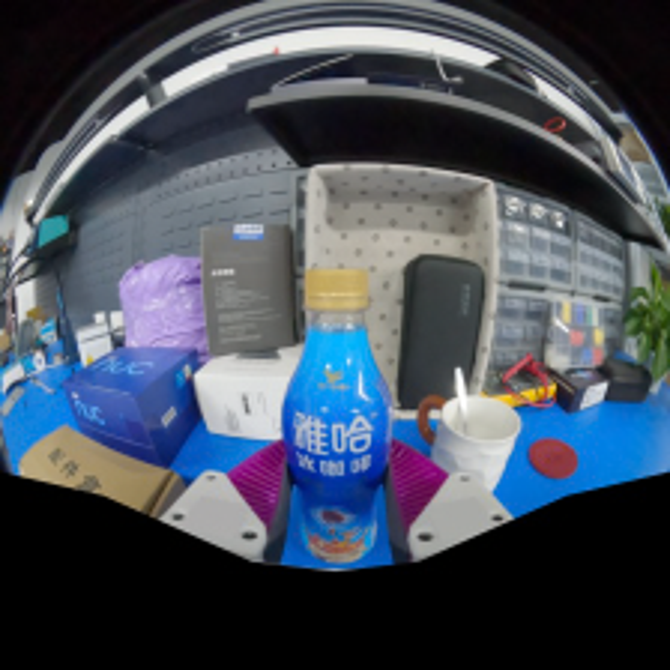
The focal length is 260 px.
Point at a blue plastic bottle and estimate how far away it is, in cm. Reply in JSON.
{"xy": [336, 435], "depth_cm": 9.8}
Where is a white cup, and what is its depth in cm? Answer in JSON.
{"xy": [474, 441], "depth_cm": 17.4}
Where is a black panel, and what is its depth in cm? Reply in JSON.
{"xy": [441, 324], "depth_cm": 32.4}
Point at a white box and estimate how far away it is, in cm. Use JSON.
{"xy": [240, 393], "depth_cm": 31.2}
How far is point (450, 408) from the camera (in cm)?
23.3
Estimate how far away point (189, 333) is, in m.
0.392
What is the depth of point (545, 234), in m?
0.347
